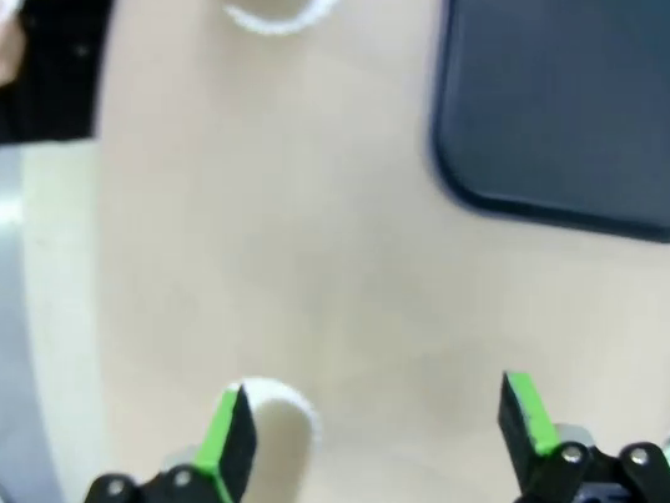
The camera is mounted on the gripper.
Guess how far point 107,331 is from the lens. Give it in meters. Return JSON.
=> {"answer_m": 0.422}
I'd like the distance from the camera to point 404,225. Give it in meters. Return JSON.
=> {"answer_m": 0.349}
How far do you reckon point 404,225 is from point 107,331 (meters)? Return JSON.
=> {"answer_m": 0.313}
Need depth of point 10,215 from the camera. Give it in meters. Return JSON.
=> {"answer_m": 1.435}
